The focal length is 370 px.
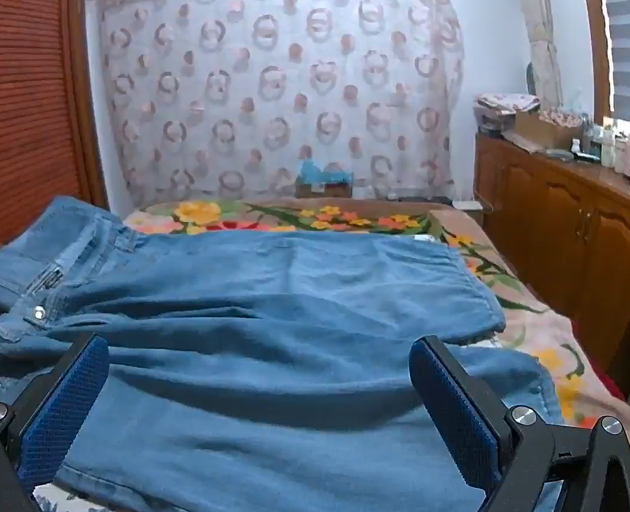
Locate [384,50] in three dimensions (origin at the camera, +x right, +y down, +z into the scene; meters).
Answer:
(0.455, -1.206, 1.899)

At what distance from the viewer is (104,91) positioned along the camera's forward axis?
194.5cm

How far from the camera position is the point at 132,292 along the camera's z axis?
38.7cm

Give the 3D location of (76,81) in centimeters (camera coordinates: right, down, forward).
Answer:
(-93.9, -70.0, 110.4)

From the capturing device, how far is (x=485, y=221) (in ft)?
7.108

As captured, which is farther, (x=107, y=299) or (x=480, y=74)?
(x=480, y=74)

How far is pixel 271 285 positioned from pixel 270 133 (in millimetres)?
1894

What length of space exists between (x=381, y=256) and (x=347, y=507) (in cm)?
34.1

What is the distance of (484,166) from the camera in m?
2.100

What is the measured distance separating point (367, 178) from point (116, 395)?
213.1cm

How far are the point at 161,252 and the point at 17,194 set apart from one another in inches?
32.44

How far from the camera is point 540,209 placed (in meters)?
1.509

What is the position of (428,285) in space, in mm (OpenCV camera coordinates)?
(134, 35, 414)

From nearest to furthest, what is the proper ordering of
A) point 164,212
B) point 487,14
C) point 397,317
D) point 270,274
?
point 397,317 → point 270,274 → point 164,212 → point 487,14

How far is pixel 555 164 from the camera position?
52.54 inches

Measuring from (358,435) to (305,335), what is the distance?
0.104 m

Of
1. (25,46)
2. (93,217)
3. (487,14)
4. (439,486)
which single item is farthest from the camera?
(487,14)

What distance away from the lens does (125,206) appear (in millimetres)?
2303

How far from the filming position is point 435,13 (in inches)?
70.11

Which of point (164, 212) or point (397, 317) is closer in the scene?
point (397, 317)

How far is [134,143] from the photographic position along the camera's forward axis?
2.113 meters

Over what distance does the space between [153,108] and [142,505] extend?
2.335m

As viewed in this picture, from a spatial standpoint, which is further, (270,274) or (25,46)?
(25,46)
